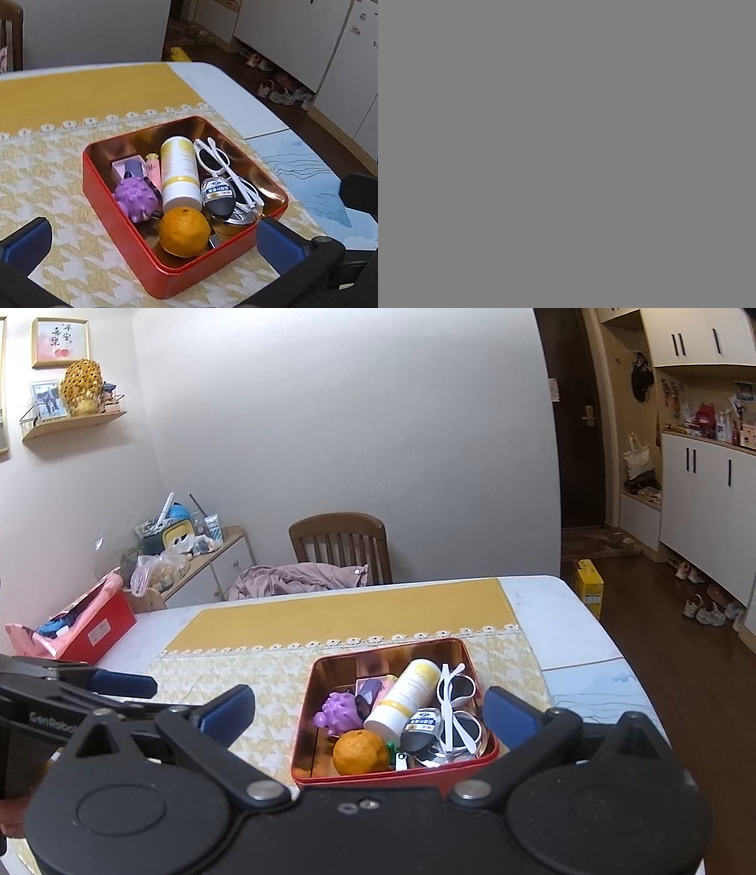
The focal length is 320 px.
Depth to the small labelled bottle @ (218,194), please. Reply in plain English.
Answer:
I'd say 14.2 in.
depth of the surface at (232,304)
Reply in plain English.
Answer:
About 12.2 in from the camera.
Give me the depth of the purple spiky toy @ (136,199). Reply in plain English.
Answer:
About 13.0 in.
